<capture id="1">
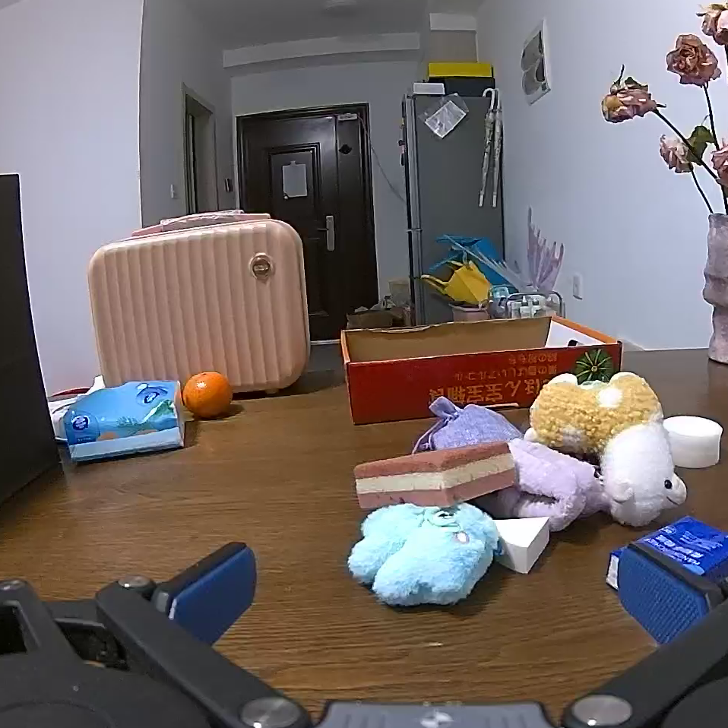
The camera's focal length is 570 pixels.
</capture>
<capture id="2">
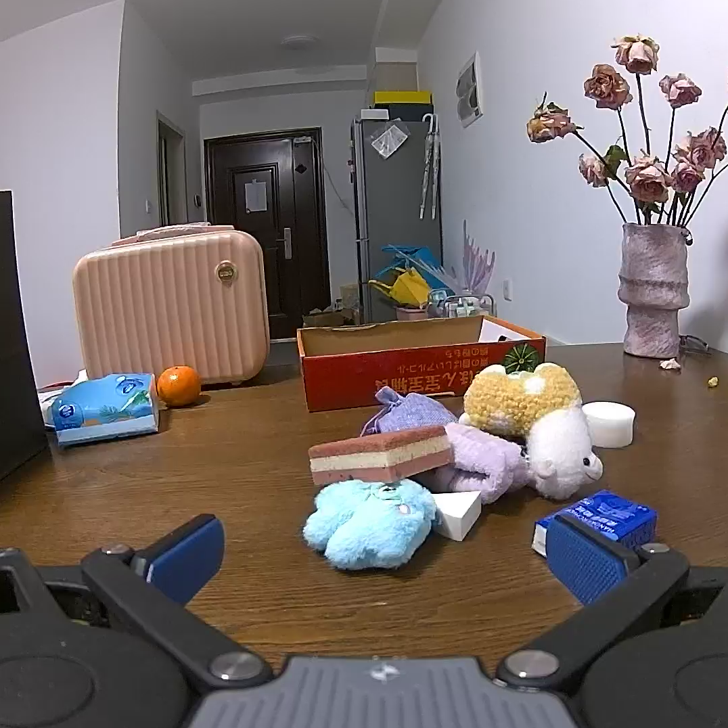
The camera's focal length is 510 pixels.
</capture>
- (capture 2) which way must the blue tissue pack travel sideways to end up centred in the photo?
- right
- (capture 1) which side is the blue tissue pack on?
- right
